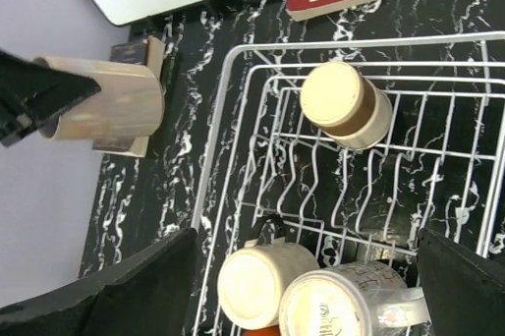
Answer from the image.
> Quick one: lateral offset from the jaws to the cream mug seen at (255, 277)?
50 millimetres left
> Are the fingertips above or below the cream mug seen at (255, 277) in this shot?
above
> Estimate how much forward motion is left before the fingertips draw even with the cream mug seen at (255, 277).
99 millimetres
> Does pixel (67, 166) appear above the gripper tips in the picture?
yes
